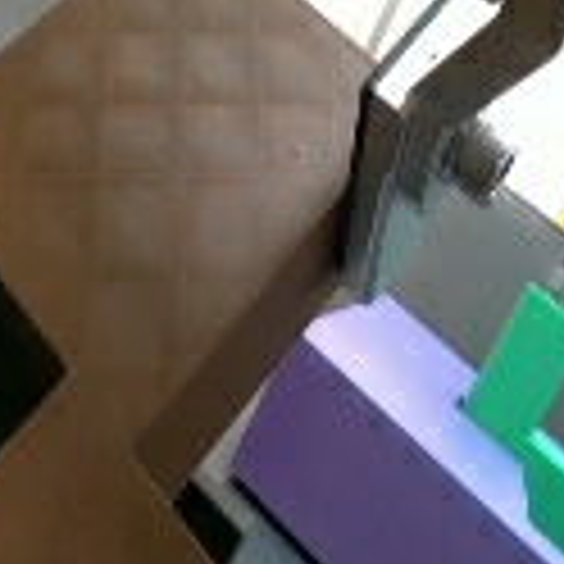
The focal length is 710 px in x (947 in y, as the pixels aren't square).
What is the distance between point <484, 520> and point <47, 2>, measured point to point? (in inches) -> 15.9 in
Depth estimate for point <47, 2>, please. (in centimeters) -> 49.7 cm
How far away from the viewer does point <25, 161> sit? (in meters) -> 0.118 m
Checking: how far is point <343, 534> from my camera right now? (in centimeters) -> 26.3 cm
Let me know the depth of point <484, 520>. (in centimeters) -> 25.0 cm
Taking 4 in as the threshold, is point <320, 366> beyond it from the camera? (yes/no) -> Yes
